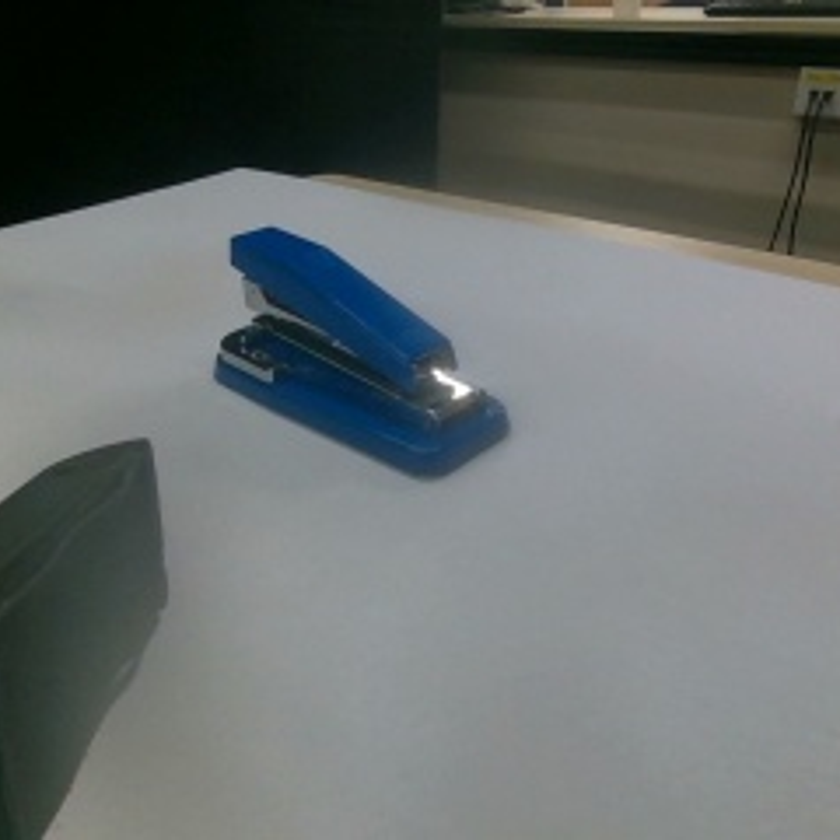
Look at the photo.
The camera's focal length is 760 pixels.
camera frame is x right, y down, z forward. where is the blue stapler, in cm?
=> -3.8, -2.3, 29.7
